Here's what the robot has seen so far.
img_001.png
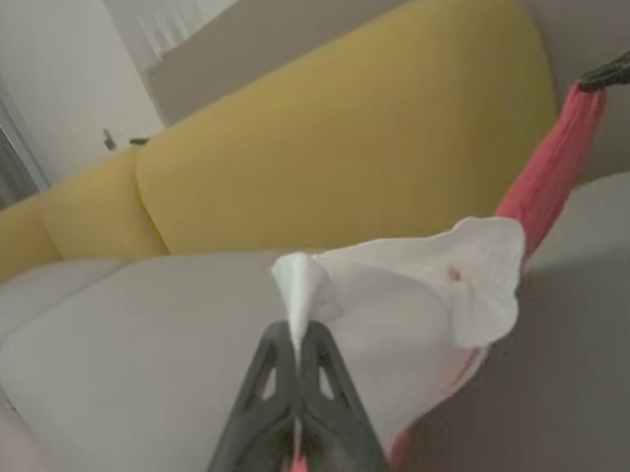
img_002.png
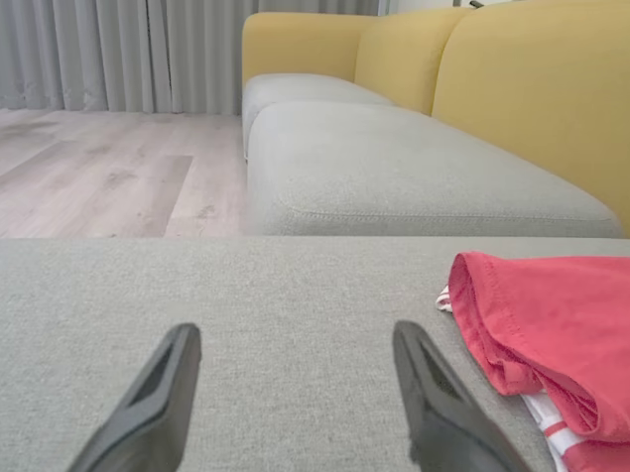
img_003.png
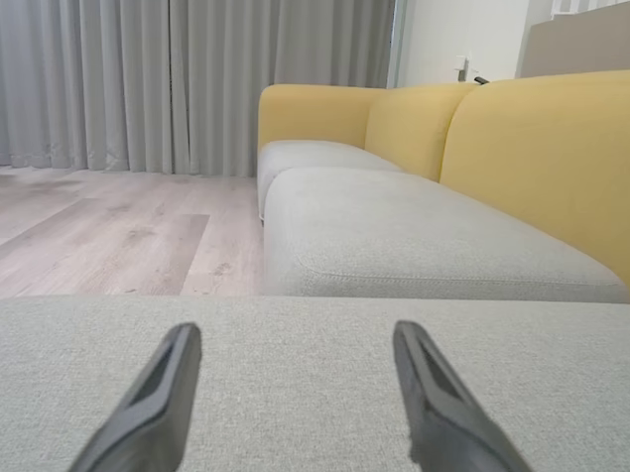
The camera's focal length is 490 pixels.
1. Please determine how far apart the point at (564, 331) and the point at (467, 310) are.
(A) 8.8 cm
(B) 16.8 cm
A
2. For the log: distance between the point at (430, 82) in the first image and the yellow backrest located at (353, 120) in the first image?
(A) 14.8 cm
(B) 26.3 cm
A
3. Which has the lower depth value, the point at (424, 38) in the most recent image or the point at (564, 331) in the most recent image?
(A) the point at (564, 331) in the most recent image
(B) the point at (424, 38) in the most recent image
A
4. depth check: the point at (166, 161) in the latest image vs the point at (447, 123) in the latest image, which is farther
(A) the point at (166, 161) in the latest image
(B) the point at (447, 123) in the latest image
A
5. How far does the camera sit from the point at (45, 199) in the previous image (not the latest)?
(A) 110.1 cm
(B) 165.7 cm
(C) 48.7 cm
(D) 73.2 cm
B
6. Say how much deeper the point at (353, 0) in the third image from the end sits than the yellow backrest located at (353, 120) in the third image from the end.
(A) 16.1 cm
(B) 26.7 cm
B
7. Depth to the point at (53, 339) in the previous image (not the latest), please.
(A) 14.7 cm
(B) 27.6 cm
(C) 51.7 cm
B
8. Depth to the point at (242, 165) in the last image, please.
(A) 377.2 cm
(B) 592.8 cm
A
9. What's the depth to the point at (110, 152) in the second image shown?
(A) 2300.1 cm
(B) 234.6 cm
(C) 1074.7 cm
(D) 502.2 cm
B
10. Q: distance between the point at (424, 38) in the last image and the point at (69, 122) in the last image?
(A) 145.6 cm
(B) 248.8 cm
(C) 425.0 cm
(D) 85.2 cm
B
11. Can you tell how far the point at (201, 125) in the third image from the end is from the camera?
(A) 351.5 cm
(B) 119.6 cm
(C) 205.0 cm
B
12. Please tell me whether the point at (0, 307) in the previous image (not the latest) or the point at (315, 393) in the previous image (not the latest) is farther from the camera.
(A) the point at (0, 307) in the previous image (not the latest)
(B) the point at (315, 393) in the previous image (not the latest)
A
